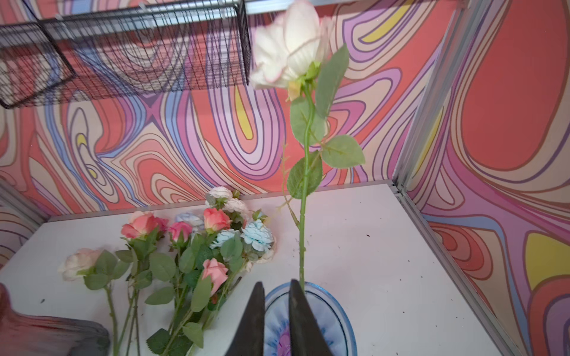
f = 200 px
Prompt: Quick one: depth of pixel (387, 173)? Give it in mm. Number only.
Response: 640

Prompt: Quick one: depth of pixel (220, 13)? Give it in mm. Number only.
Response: 352

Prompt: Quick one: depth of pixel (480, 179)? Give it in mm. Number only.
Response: 397

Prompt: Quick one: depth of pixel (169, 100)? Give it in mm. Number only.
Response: 485

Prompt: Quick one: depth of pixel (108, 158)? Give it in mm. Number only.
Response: 570

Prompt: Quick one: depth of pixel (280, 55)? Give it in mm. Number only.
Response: 168

